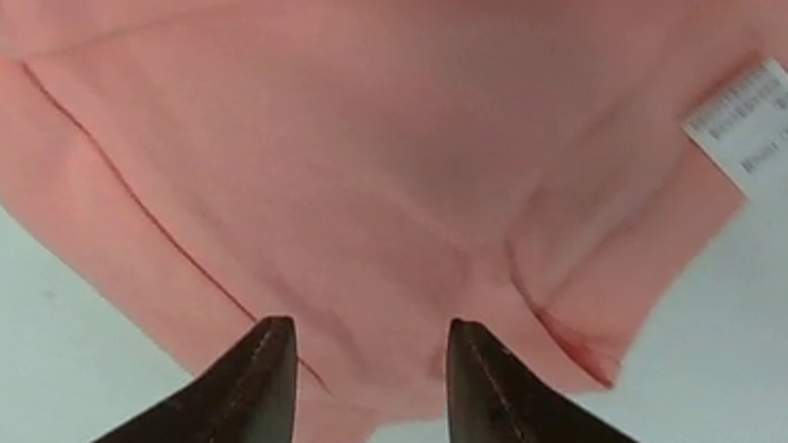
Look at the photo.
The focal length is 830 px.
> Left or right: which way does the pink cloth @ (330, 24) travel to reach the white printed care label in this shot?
right
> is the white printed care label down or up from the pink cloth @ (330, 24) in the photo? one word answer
down
